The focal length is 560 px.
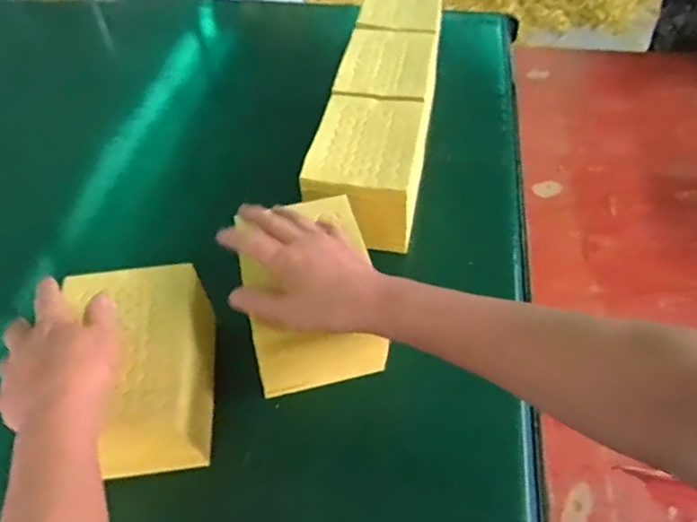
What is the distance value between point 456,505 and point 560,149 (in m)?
0.54

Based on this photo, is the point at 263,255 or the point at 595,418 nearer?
the point at 595,418

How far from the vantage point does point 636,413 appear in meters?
0.34

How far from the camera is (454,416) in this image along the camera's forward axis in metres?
0.52

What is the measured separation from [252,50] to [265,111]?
5.88 inches

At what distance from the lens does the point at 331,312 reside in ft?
1.39

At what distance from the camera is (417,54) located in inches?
29.87

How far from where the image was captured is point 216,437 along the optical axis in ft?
1.69

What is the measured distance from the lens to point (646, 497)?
0.48 m

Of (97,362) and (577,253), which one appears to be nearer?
(97,362)

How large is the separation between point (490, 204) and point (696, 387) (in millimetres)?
485

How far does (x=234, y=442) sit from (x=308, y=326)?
0.517 ft

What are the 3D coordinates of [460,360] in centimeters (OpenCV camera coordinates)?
(7.9, 7.0, 39.3)

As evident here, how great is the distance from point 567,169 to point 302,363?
0.47 metres

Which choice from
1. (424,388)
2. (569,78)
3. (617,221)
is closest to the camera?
(424,388)

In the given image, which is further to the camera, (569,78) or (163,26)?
(163,26)

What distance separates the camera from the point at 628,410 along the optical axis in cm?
34.1

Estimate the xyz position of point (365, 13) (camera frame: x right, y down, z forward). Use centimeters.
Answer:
(2.5, -36.9, 82.4)

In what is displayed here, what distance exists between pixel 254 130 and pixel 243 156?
0.09 meters

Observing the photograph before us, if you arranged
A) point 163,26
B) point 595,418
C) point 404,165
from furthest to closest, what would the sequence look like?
point 163,26
point 404,165
point 595,418

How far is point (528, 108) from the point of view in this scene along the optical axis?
0.88m

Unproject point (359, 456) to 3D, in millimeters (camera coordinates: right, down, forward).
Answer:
(10, 178, 503)

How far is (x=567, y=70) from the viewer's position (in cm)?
92.6
